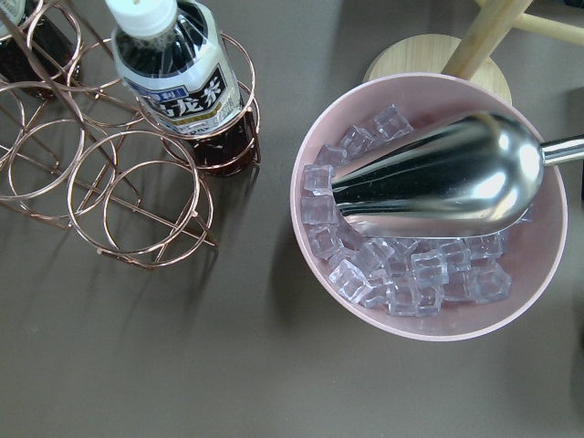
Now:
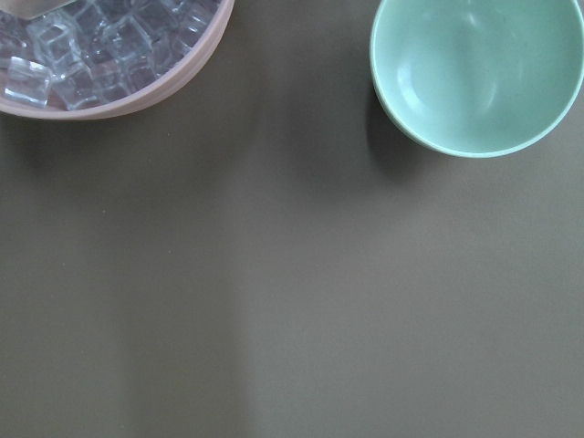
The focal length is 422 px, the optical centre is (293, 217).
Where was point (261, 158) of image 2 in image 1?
[478, 374]
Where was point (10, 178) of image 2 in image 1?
[264, 328]
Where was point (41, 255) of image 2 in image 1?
[270, 404]
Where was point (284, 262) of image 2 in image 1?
out of view
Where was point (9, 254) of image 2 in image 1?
[242, 395]
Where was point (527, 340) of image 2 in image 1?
out of view
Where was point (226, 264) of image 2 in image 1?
out of view
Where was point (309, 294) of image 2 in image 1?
out of view
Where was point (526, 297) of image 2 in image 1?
out of view
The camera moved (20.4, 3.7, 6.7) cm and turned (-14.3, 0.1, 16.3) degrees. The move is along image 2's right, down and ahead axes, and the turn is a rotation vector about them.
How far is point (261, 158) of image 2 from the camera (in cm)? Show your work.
Match in image 1: (478, 374)
Lens distortion: small
Corrected for the turn = (478, 374) rotated by (14.3, -0.1, -16.3) degrees = (490, 209)
Disparity in x = 490 - 261 = 229 px
Pixels from centre = 490 - 293 = 197 px
Depth = (focal length * move right - pixels from centre * move ahead) / disparity = (422 * 20.4 - 197 * 6.7) / 229 = (8608.8 - 1319.9) / 229 = 7288.9 / 229 = 31.8 cm
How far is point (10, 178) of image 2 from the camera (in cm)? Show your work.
Match in image 1: (264, 328)
Lens distortion: small
Corrected for the turn = (264, 328) rotated by (14.3, -0.1, -16.3) degrees = (281, 225)
Disparity in x = 281 - 10 = 271 px
Pixels from centre = 281 - 293 = -12 px
Depth = (focal length * move right - pixels from centre * move ahead) / disparity = (422 * 20.4 - (-12) * 6.7) / 271 = (8608.8 - (-80.4)) / 271 = 8689.2 / 271 = 32.1 cm
